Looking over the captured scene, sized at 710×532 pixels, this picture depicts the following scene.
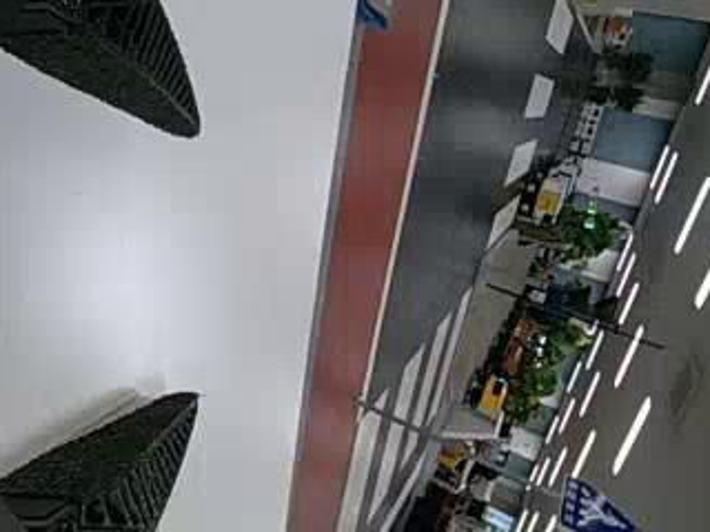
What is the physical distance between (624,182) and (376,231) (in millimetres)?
12866

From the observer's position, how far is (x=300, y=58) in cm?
41.6

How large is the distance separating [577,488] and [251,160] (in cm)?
345.0

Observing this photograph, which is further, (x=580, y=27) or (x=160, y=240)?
(x=580, y=27)

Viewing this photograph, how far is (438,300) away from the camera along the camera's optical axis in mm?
5127

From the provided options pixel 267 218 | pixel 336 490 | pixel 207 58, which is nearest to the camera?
pixel 207 58

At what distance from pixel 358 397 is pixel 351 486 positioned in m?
1.21

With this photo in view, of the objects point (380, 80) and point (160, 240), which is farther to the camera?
point (380, 80)

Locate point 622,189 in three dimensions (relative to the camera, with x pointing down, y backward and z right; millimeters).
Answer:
(-2216, -13255, 7719)

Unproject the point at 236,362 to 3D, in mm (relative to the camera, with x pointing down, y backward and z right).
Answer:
(95, -485, -116)

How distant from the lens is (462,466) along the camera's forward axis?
9004mm

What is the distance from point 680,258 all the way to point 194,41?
864.2 centimetres

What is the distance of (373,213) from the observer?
292.3 centimetres

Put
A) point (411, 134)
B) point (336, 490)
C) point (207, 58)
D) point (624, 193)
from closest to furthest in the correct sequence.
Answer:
point (207, 58), point (411, 134), point (336, 490), point (624, 193)

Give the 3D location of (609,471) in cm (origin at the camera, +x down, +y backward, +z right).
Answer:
(313.8, -701.5, 387.4)

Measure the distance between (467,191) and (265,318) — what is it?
448.9 cm

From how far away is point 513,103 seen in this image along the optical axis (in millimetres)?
5322

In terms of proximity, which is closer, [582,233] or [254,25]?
[254,25]

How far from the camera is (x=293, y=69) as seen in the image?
414 mm

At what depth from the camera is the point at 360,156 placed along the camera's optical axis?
98.97 inches

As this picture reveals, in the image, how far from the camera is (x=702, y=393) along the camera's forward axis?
14.778 feet

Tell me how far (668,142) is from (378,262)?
1267.3 cm

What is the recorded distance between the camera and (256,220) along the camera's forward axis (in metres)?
0.44
